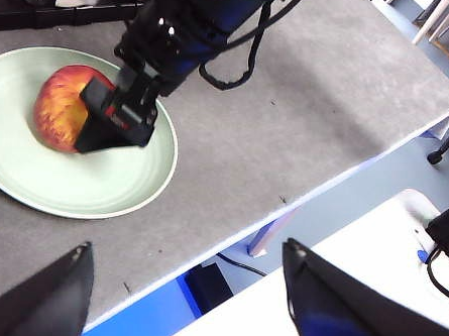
- Suppose a check flags an error unless the apple sits right of the gripper from the camera's view. Would the check pass?
A. no
B. yes
- A
- After a pan to centre the green plate at column 108, row 183 that goes twice as far as needed, on which side of centre does the green plate at column 108, row 183 end up, left or right?
A. left
B. right
- B
- Suppose the image is cut down the middle and the two halves trade places. Would the part of the green plate at column 108, row 183 then sit in the left-hand half?
A. yes
B. no
- B
- If the hand sits mid-frame, which side of it, right or left, has less room to spare because of the apple?
A. right
B. left
- B
